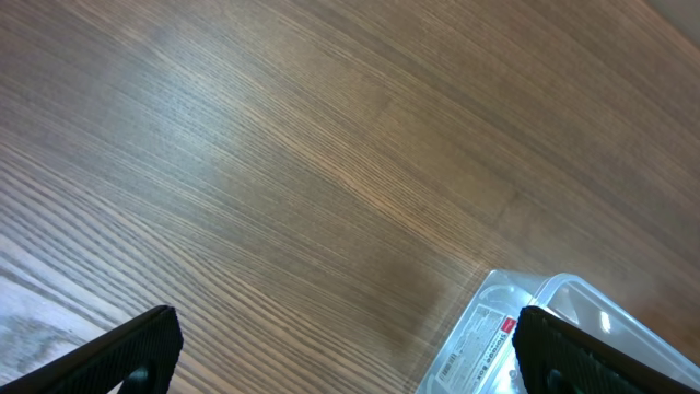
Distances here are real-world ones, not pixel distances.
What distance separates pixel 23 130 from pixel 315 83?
0.246 m

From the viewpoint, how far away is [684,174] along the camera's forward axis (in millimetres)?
415

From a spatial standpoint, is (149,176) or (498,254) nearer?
(149,176)

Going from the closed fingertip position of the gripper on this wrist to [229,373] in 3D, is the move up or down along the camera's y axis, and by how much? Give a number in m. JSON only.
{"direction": "down", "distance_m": 0.122}

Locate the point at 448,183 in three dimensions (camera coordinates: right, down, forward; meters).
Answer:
(0.099, -0.015, 0.358)

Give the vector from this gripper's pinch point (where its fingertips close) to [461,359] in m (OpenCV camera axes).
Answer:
(0.092, 0.100, 0.198)

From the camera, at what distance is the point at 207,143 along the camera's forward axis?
0.315m

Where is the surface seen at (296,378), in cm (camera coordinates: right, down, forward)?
(-5.0, 16.5, 32.4)

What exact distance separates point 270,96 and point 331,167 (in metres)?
0.086

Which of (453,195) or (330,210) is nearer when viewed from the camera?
(330,210)

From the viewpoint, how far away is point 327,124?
337 mm

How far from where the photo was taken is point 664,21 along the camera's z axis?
0.416 metres

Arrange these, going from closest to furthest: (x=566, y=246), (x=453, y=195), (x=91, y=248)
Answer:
1. (x=91, y=248)
2. (x=453, y=195)
3. (x=566, y=246)

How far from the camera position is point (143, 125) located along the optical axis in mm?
306

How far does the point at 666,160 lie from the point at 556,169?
0.494 ft

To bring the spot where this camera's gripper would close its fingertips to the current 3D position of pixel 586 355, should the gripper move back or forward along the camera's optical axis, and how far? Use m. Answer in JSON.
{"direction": "back", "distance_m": 0.028}

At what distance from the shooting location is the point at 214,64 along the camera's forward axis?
0.319m

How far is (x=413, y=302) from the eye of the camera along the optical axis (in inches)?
13.67

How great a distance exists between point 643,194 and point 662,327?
154 millimetres

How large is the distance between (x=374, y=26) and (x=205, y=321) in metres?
0.318

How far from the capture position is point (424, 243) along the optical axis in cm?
35.1

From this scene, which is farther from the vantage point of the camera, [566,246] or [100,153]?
[566,246]

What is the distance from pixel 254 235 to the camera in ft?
1.051

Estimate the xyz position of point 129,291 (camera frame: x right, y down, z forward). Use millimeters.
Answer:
(-189, 80, 300)

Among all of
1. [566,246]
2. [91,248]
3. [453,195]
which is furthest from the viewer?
[566,246]

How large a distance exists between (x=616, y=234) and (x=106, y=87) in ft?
1.751

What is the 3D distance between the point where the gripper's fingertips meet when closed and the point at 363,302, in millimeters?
251
